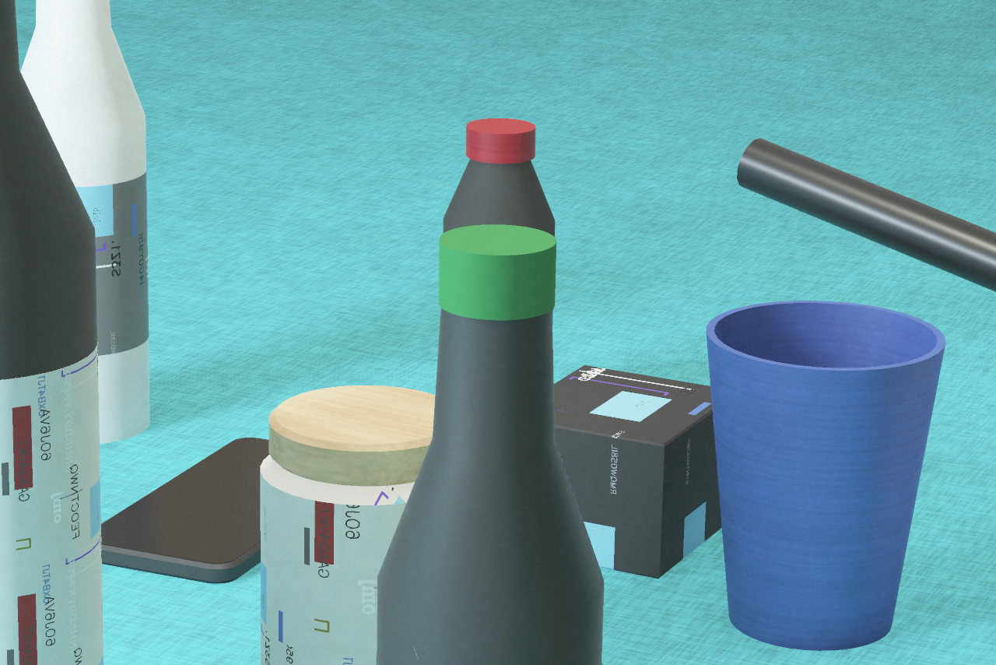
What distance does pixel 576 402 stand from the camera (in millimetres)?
1218

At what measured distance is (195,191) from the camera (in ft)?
5.74

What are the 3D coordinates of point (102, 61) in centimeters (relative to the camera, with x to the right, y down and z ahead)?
(-16.7, -11.4, 129.1)

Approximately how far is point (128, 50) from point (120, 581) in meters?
0.99

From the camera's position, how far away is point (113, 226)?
4.273ft

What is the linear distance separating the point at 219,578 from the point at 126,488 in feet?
0.38

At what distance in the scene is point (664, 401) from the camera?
122.1cm

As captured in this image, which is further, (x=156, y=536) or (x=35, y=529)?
(x=156, y=536)

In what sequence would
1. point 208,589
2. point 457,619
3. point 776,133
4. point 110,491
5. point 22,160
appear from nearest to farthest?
point 457,619 → point 22,160 → point 208,589 → point 110,491 → point 776,133

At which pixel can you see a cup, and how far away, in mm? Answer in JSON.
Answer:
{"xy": [818, 463], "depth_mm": 1092}

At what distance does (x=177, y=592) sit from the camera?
1.16 meters

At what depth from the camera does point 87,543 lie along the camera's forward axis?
964 millimetres

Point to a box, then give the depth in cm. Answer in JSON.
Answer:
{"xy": [639, 466], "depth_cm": 117.8}

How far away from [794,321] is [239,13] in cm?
115.8

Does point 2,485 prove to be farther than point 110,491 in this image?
No

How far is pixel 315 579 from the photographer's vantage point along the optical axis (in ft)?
3.41

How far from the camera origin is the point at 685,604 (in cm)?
116.3

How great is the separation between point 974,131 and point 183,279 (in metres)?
0.59

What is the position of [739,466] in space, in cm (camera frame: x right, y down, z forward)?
(8.8, 4.8, 111.0)
